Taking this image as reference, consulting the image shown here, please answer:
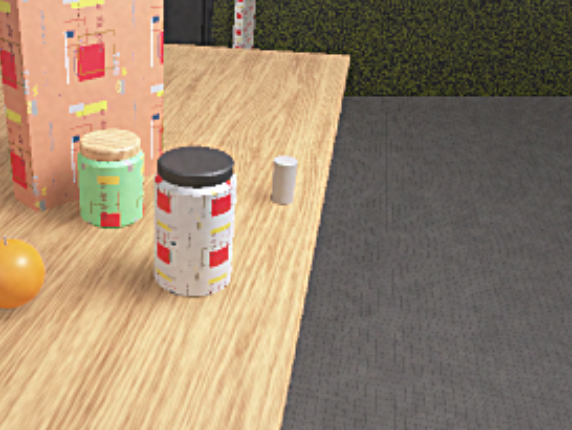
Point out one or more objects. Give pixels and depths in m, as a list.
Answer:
- jar [112,179]: 0.770 m
- box [78,59]: 0.793 m

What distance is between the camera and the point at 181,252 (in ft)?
2.172

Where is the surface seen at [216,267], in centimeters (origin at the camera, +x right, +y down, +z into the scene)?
(-7.0, 5.2, 68.1)

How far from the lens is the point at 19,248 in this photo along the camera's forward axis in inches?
24.51

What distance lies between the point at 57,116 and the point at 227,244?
11.42 inches

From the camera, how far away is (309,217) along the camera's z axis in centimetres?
88.0

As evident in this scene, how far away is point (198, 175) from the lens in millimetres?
629

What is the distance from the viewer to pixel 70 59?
78.3cm

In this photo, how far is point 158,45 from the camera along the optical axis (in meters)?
0.882

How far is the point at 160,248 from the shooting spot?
67.5 centimetres

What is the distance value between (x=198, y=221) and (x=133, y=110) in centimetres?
30.7

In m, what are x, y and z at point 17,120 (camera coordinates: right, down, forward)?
(-0.326, -0.118, 0.785)

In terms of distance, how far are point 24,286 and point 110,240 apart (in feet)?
0.576

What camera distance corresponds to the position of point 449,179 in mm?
2912
